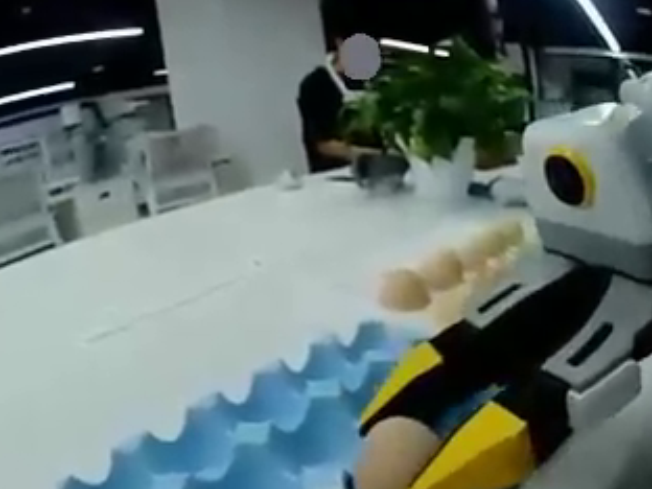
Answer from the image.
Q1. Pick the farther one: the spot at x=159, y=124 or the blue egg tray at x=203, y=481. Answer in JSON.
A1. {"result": "spot at x=159, y=124"}

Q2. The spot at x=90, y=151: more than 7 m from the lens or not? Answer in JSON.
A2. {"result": false}

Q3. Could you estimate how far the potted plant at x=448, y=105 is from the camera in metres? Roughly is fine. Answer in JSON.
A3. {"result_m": 0.80}

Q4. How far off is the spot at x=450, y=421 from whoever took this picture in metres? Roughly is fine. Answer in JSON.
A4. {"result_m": 0.19}

